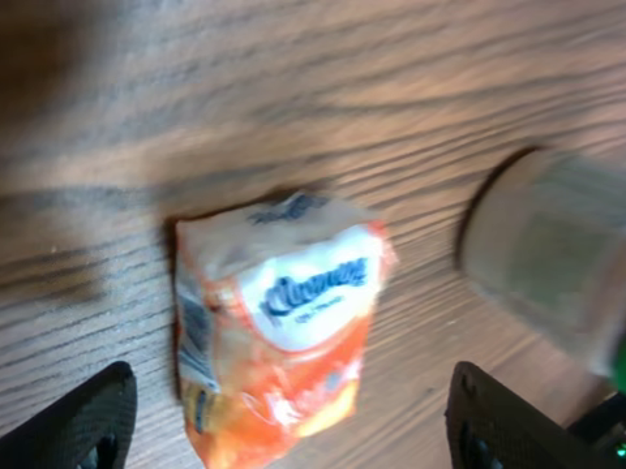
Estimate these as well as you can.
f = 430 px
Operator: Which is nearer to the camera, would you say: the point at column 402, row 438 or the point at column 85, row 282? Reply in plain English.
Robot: the point at column 85, row 282
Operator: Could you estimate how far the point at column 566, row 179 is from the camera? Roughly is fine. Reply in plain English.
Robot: Looks like 157 mm.
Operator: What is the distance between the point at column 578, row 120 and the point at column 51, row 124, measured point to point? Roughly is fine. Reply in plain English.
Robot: My estimate is 188 mm.
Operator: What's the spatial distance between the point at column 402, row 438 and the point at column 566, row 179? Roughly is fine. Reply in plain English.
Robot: 159 mm
